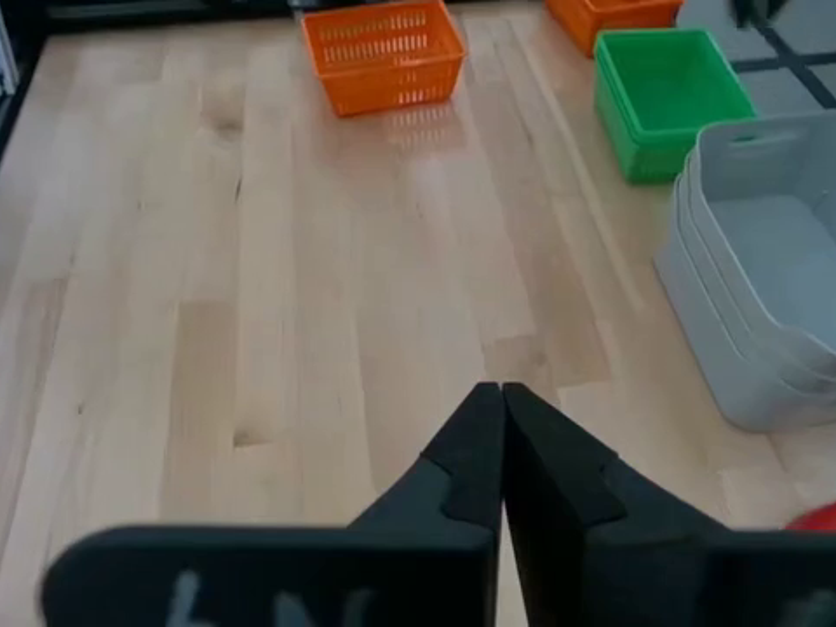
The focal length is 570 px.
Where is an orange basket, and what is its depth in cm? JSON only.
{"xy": [384, 46], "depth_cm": 64.6}
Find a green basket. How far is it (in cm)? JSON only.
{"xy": [671, 89], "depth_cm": 59.6}
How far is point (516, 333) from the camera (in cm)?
45.3
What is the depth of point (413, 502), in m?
0.062
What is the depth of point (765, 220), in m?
0.456
